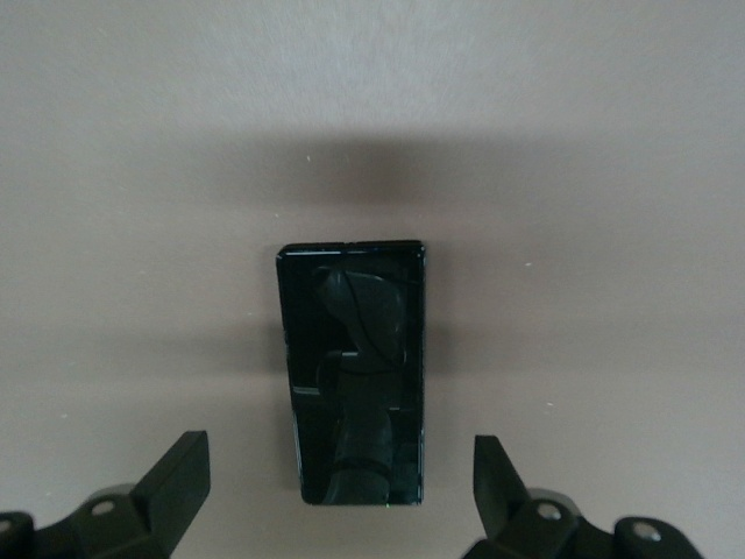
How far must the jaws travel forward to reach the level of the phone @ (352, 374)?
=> 73 millimeters
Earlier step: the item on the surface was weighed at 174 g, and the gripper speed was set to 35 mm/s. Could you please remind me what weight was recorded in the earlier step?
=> The recorded weight was 174 g.
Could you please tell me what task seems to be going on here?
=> Picking up a phone.
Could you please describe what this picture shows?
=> A dark, glossy smartphone lies on a plain greyish-beige surface, with the two black fingers of a gripper visible at the bottom corners.
